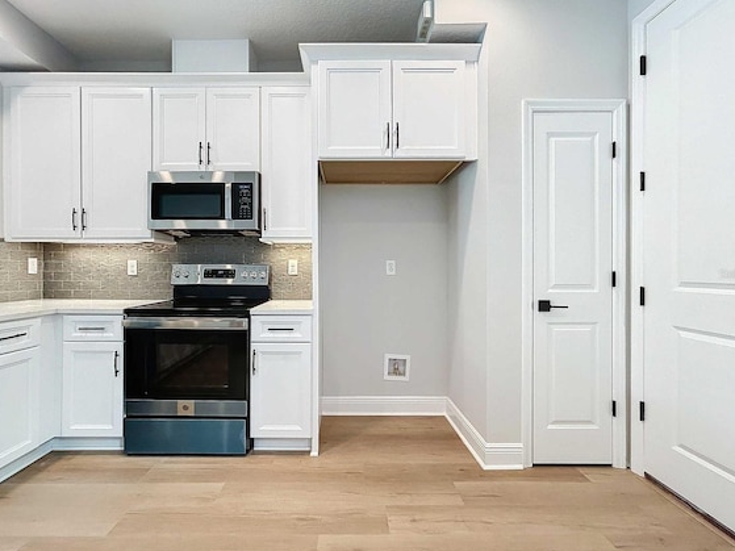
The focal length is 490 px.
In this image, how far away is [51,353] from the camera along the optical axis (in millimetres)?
2894

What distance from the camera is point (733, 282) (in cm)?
214

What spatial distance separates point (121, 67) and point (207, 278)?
72.2 inches

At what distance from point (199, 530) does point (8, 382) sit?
1379mm

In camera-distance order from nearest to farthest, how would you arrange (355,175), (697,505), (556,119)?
(697,505)
(556,119)
(355,175)

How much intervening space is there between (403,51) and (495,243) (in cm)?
126

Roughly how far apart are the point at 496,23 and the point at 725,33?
1110 mm

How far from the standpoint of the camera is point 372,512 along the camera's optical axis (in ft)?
7.53

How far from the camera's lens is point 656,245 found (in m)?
2.62

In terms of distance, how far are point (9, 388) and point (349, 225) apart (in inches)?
94.4

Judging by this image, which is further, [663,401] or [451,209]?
[451,209]

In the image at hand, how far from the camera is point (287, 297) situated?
12.0 feet

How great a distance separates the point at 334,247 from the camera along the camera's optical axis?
3806mm

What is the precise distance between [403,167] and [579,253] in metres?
1.20

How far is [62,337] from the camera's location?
2948 millimetres

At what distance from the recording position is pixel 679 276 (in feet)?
8.10

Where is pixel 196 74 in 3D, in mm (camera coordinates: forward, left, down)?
(3125, 1115, -1311)

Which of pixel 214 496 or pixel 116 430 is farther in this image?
pixel 116 430

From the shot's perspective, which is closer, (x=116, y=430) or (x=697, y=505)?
(x=697, y=505)

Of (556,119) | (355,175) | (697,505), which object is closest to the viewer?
(697,505)

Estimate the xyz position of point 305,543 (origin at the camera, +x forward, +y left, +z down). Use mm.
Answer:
(2029, 260, 1120)

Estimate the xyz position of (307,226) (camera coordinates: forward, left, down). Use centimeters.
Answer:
(325, 41, -33)

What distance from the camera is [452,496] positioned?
8.11ft
